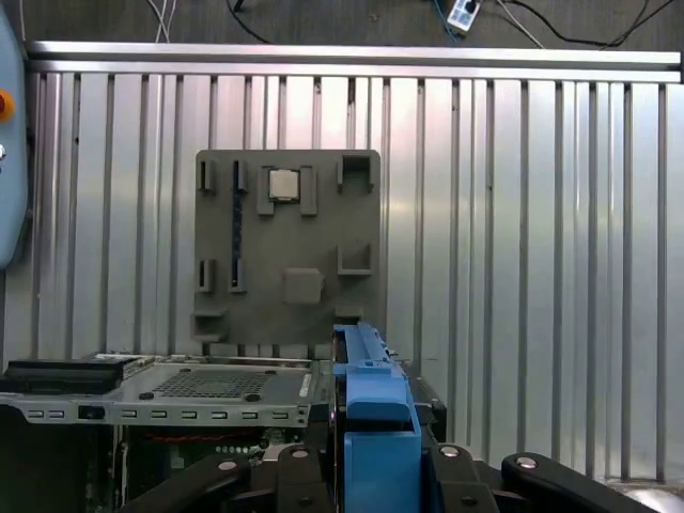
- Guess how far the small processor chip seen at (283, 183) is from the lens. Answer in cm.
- 46.8 cm
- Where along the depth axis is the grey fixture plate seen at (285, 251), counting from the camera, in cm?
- 47.5 cm
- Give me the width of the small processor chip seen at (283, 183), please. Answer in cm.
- 3.2 cm
